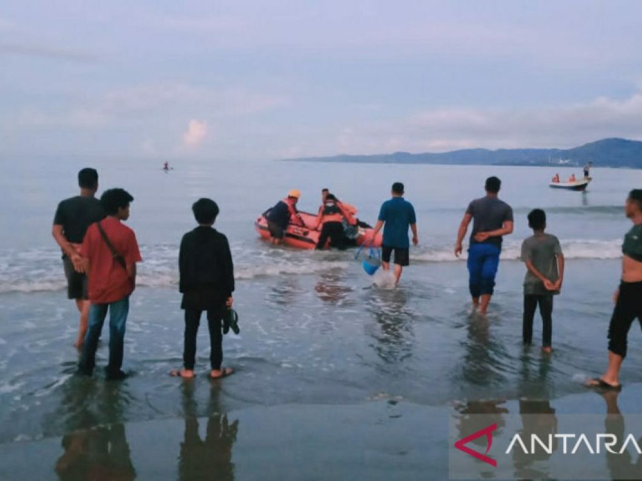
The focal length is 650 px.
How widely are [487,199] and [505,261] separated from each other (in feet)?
24.7

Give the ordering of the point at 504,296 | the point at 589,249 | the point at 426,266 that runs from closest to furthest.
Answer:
the point at 504,296 → the point at 426,266 → the point at 589,249

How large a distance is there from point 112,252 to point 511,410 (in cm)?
363

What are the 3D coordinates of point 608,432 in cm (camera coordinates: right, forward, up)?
(208, 468, -140)

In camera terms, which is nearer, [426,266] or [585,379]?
[585,379]

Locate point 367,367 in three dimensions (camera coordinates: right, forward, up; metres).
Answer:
(0.47, 6.57, -1.28)

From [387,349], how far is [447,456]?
2946 millimetres

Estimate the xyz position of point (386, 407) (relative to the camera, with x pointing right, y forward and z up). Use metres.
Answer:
(0.54, 5.34, -1.37)

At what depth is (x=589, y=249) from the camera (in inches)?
710

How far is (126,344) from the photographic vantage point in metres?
7.43

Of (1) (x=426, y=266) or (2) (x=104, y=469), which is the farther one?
(1) (x=426, y=266)

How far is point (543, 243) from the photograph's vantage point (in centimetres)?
685

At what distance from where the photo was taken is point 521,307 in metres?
9.76

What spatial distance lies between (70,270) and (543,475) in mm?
4885

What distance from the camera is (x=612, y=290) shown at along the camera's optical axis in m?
11.6

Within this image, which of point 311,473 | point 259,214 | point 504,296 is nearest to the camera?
point 311,473

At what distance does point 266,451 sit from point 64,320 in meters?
5.31

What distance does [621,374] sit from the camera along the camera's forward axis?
6.22 m

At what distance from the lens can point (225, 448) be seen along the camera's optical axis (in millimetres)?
4443

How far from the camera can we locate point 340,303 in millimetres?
10160

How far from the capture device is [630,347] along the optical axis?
726cm

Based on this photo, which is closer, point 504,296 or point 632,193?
point 632,193

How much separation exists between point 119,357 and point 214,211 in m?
1.62
